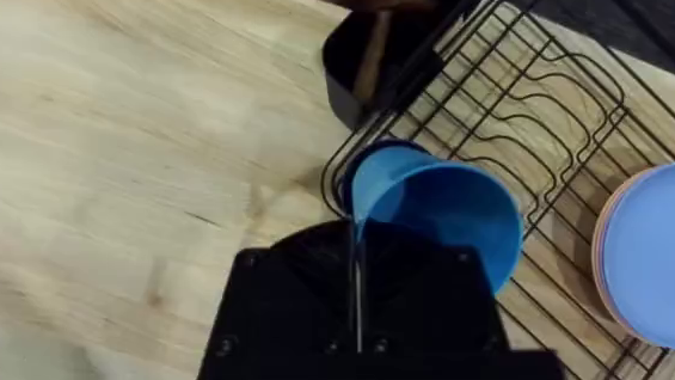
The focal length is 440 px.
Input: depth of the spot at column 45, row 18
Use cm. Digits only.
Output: 41
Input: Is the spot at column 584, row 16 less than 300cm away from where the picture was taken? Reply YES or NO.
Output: YES
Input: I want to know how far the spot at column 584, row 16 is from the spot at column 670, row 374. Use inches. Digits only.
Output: 48
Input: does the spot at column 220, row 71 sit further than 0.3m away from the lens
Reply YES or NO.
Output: YES
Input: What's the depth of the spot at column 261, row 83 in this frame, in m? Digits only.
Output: 0.43
